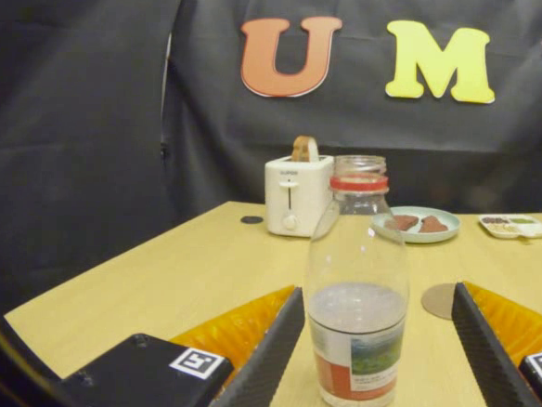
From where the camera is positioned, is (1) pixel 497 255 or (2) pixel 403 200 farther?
(2) pixel 403 200

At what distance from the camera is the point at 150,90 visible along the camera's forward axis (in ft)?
2.956

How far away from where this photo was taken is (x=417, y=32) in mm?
702

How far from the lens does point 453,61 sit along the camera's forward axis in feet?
2.262

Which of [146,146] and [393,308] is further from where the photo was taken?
[146,146]

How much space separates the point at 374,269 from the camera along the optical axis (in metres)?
0.142

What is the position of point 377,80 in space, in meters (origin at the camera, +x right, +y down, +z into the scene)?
(0.287, -0.409, 0.771)

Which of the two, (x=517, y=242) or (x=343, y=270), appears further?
(x=517, y=242)

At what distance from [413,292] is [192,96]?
0.888m

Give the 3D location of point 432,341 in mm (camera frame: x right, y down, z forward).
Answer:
(152, 172, 255)

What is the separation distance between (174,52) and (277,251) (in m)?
0.842

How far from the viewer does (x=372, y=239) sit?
0.144 metres

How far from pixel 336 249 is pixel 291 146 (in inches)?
30.06

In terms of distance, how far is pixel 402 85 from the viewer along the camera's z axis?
75.4 centimetres

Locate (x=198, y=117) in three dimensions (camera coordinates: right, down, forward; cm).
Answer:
(-25.3, -30.4, 94.3)

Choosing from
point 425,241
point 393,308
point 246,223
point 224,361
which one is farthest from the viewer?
point 246,223

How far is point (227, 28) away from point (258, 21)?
0.361 ft

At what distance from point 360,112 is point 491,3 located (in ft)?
2.195

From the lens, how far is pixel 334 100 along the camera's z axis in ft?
2.687

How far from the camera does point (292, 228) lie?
0.600 metres

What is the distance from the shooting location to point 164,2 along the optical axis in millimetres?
809

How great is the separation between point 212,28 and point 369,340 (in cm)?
106.7

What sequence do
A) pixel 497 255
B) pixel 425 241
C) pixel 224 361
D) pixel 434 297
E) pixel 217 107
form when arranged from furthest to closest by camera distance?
1. pixel 217 107
2. pixel 425 241
3. pixel 497 255
4. pixel 434 297
5. pixel 224 361
